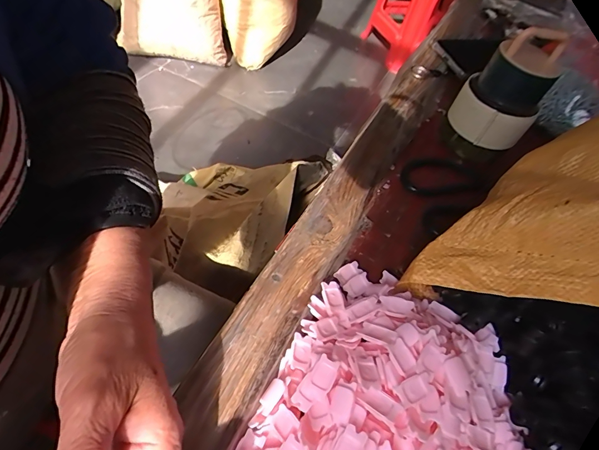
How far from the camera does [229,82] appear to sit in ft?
5.445

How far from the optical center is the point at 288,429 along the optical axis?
0.697ft

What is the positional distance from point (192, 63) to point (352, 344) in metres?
1.603

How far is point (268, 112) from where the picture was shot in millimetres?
1518

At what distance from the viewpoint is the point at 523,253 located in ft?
0.842

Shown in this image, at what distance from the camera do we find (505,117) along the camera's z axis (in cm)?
36.3

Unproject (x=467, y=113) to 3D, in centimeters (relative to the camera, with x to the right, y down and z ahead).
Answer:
(17.2, -11.4, 38.5)

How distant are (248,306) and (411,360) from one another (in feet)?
0.357

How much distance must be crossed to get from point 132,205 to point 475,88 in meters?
0.332

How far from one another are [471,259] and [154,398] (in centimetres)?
21.8

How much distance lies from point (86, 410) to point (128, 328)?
4.0 centimetres

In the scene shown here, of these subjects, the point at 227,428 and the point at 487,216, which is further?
the point at 487,216

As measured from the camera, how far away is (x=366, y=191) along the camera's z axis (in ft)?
1.108

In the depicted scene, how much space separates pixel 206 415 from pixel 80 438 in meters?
0.074

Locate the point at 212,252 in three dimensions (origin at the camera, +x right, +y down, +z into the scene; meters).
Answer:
(-0.111, 0.035, 0.483)

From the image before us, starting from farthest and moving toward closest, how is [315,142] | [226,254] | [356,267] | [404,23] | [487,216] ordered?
[404,23] > [315,142] > [226,254] > [356,267] > [487,216]

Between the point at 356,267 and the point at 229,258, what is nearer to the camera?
the point at 356,267

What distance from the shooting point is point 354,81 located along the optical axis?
1.698 meters

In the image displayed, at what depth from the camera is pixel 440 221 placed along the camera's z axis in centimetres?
34.5

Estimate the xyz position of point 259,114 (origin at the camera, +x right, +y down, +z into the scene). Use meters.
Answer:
(-0.158, -0.433, 1.475)

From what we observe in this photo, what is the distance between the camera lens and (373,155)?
0.373 metres

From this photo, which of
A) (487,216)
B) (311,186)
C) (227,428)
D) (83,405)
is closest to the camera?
(83,405)

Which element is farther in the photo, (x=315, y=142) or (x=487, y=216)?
(x=315, y=142)
